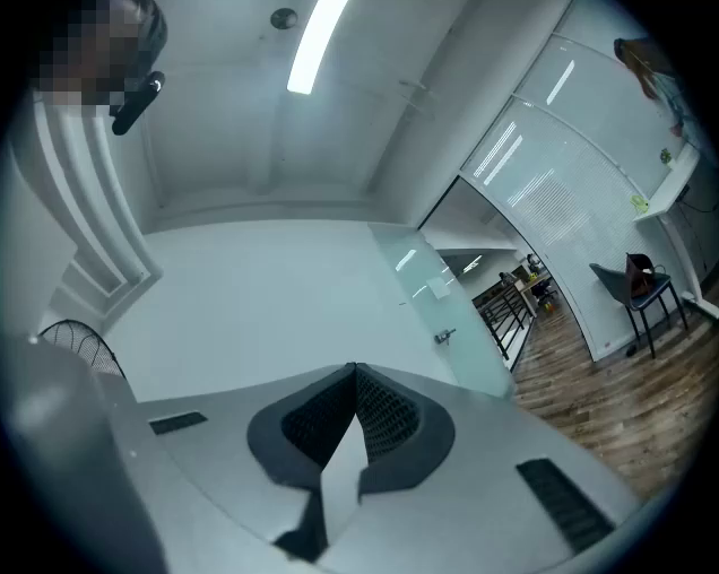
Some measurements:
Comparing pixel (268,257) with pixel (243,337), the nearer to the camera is pixel (243,337).
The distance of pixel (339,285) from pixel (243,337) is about 0.8 metres.
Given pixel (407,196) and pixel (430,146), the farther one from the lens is pixel (407,196).
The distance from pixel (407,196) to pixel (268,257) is 2.0 metres.
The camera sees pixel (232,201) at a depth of 1.5 metres.
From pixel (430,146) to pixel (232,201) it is 2.5 metres.
